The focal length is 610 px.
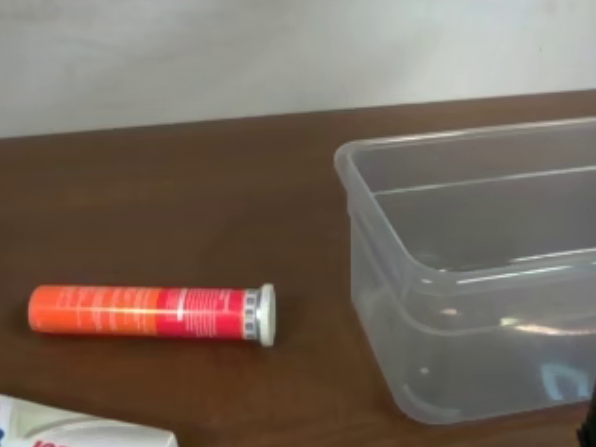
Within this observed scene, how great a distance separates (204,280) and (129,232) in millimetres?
83

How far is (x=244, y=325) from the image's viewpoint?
33.7cm

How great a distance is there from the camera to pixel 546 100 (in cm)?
67.2

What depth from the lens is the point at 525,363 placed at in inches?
10.87

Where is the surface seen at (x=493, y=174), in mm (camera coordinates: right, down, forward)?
(114, -29, 357)

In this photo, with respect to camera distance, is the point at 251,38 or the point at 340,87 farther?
the point at 340,87

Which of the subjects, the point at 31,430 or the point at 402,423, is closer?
the point at 31,430

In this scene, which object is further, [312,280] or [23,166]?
[23,166]

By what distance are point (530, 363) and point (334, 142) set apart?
34.3 centimetres

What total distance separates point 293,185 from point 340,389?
219 mm

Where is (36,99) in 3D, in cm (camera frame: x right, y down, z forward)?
(-25.3, -12.1, 58.4)

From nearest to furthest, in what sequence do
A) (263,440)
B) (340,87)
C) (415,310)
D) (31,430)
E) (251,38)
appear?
(415,310)
(31,430)
(263,440)
(251,38)
(340,87)

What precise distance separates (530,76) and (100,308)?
544mm

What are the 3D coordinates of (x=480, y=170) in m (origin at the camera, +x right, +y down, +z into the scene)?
(0.105, -0.031, 0.353)

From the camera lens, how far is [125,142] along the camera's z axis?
583mm

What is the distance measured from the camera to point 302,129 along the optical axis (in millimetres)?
608

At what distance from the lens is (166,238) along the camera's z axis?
1.467 feet

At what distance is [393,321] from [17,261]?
27.9cm

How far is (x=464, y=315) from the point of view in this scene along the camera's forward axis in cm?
24.9

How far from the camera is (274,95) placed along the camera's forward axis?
632 millimetres

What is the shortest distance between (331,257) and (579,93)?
433mm

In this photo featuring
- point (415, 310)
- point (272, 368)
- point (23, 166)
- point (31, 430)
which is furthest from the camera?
point (23, 166)

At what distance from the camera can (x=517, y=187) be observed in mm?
367
